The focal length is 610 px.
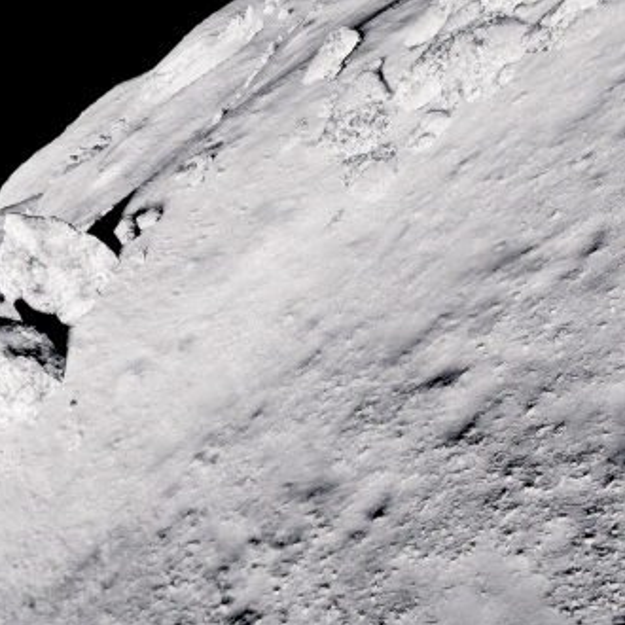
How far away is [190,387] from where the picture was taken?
1321cm

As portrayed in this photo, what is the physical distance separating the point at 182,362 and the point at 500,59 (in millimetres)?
8878

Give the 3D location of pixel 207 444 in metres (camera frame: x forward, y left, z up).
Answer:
(11.39, 2.06, -2.58)

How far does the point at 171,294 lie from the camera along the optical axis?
16.2 m

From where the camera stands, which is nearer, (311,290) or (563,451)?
(563,451)

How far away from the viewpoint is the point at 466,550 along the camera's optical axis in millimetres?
6024

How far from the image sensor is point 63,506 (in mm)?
13085

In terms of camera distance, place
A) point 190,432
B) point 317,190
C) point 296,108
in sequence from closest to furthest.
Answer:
point 190,432, point 317,190, point 296,108

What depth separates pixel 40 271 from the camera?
1870cm

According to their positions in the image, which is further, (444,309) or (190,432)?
(190,432)

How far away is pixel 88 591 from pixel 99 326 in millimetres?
8531

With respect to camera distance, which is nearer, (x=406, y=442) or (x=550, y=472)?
(x=550, y=472)

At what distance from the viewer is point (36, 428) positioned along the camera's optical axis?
15881mm

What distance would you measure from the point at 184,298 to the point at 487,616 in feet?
39.2

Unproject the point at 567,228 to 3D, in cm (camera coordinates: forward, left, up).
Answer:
(864, -332, 102)

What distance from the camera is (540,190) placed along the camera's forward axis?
9.60 m

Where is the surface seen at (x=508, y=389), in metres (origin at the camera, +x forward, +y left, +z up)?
(7.36, -2.30, -0.96)

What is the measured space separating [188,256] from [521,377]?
11319 millimetres

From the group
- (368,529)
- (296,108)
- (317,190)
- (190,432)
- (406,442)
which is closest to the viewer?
(368,529)

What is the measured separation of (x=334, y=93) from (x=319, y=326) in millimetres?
8419

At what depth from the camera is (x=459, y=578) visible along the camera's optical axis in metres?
5.83

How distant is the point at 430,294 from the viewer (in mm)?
9837

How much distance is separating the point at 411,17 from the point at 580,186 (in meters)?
10.7
